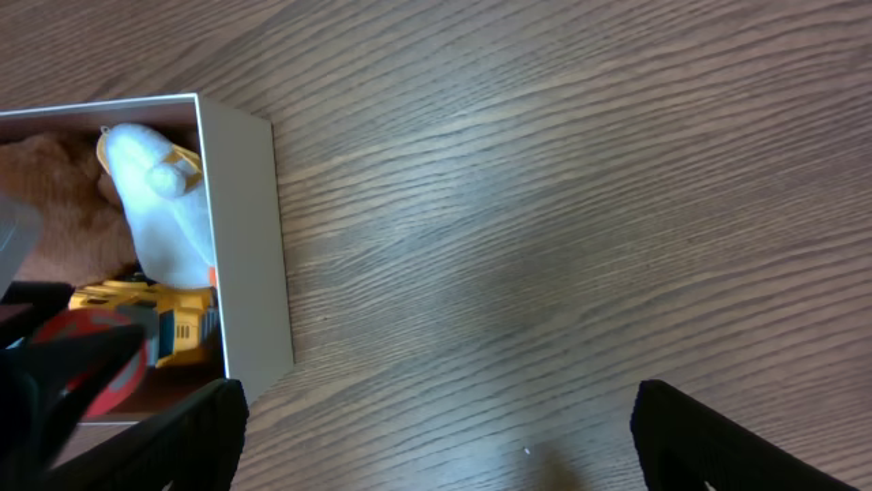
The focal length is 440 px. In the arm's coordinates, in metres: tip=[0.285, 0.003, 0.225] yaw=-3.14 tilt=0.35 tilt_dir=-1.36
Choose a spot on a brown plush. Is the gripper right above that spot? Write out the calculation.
Brown plush: at (52, 176)
Where the gripper would land: (457, 262)
Offset right in the image ≈ -0.264 m
Offset up in the image ≈ 0.059 m
Image right, in the arm's axes = (cos(yaw), sin(yaw)) = (cos(-3.14), sin(-3.14)) = (-1.000, -0.002)
Image up, in the arm's axes = (-sin(yaw), cos(yaw)) = (0.002, -1.000)
Move = offset right * image right + offset up * image up = -0.264 * (-1.000, -0.002) + 0.059 * (0.002, -1.000) = (0.264, -0.058) m
Goal = tip + move = (0.285, 0.003) + (0.264, -0.058) = (0.549, -0.055) m
Distance to move = sqrt(0.264^2 + (-0.058)^2) = 0.270 m
Lined up (within 0.02 m)? 0.270 >= 0.02, so no
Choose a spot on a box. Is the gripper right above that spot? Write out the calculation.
Box: at (225, 134)
Where the gripper would land: (457, 262)
Offset right in the image ≈ -0.142 m
Offset up in the image ≈ 0.084 m
Image right, in the arm's axes = (cos(yaw), sin(yaw)) = (cos(-3.14), sin(-3.14)) = (-1.000, -0.002)
Image up, in the arm's axes = (-sin(yaw), cos(yaw)) = (0.002, -1.000)
Move = offset right * image right + offset up * image up = -0.142 * (-1.000, -0.002) + 0.084 * (0.002, -1.000) = (0.142, -0.084) m
Goal = tip + move = (0.285, 0.003) + (0.142, -0.084) = (0.427, -0.081) m
Distance to move = sqrt(0.142^2 + (-0.084)^2) = 0.165 m
Lined up (within 0.02 m)? 0.165 >= 0.02, so no
